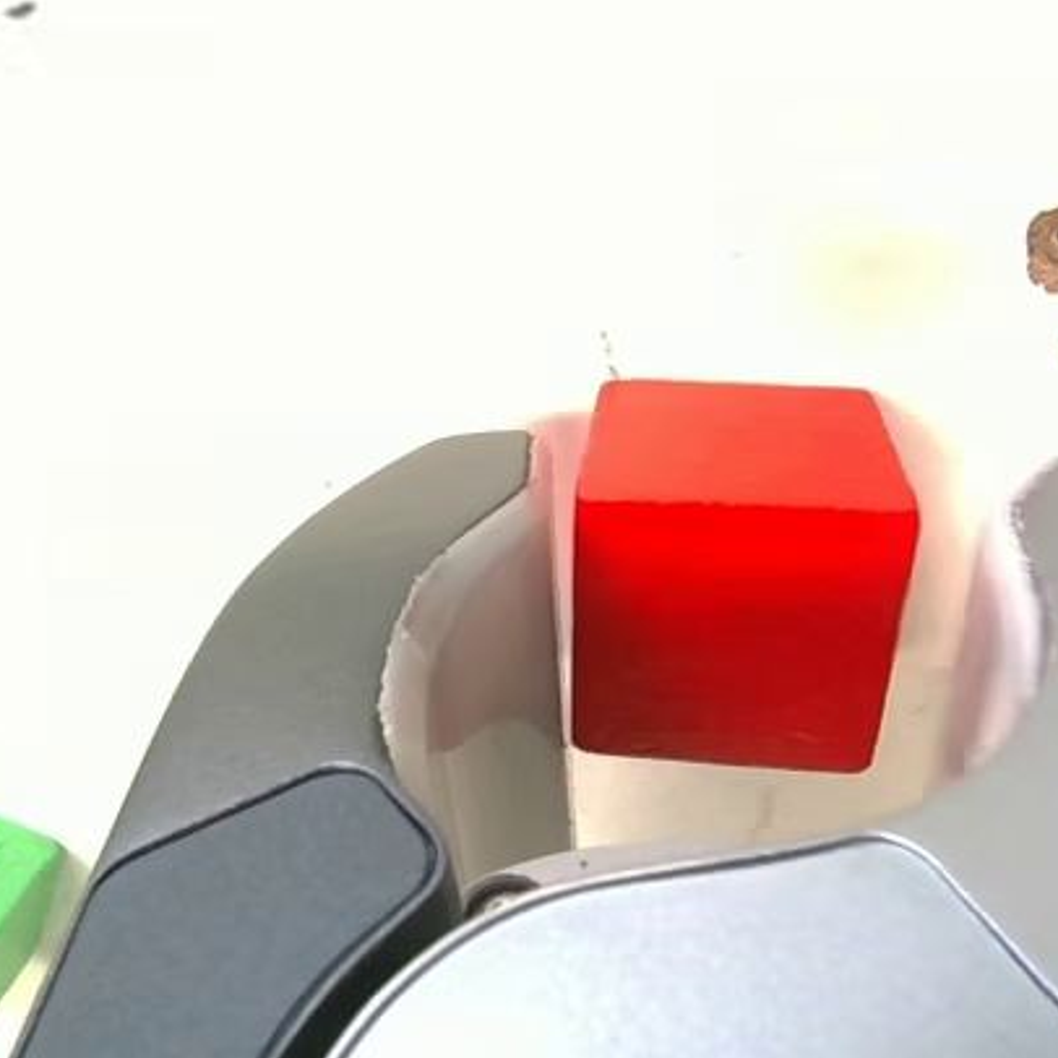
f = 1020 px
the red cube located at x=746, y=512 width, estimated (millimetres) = 40
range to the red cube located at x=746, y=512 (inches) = 4.7
